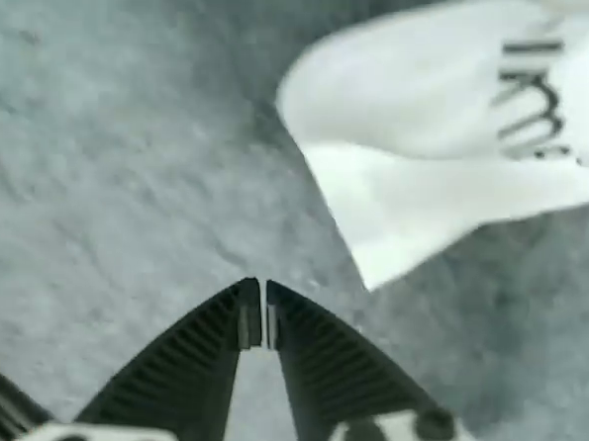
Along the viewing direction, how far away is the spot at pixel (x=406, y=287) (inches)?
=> It's 7.4 in away.
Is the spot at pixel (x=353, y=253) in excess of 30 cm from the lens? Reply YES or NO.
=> NO.
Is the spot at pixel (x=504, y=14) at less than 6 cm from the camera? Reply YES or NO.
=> NO.
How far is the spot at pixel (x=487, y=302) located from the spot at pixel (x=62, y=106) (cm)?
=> My estimate is 18.1 cm.
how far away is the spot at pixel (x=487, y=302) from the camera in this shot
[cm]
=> Around 19.6 cm.
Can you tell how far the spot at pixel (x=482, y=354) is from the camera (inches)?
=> Close to 8.3 in.
